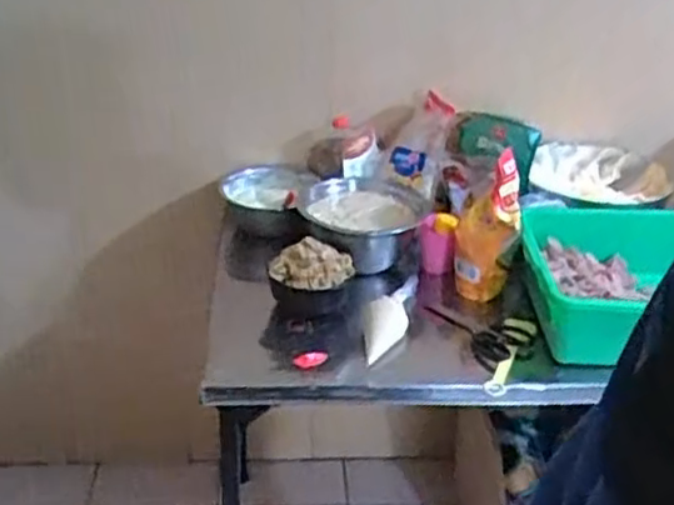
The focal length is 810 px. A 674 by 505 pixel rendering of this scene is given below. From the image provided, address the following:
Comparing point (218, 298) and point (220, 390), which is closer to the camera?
point (220, 390)

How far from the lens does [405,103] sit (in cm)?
162.3

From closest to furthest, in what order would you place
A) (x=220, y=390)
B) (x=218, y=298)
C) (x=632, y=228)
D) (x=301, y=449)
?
(x=220, y=390) < (x=632, y=228) < (x=218, y=298) < (x=301, y=449)

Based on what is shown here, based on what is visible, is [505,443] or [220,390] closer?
[220,390]

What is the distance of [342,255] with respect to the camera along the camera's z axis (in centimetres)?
132.9

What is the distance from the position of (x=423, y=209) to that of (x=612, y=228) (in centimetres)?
33.1

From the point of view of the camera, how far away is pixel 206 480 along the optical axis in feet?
6.665

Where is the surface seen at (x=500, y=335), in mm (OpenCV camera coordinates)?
(247, 126, 1237)

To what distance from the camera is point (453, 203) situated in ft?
4.989

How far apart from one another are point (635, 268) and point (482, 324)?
0.284 m

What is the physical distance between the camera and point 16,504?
179.9 centimetres

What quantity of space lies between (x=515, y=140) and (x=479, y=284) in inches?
11.58

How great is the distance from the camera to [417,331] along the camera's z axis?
1.435 metres

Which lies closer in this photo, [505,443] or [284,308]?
[284,308]

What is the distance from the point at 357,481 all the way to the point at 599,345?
91.2 cm

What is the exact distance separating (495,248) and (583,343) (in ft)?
0.682

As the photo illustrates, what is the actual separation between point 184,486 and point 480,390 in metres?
1.103

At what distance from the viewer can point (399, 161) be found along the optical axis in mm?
1528

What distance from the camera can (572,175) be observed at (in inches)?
67.11

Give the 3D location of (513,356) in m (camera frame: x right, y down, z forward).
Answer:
(0.262, 0.156, 1.222)

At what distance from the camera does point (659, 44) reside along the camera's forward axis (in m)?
1.532

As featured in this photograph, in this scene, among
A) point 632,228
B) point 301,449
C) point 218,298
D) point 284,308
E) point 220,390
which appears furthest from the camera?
point 301,449

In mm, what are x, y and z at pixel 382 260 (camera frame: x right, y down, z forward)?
(77, 14, 1391)
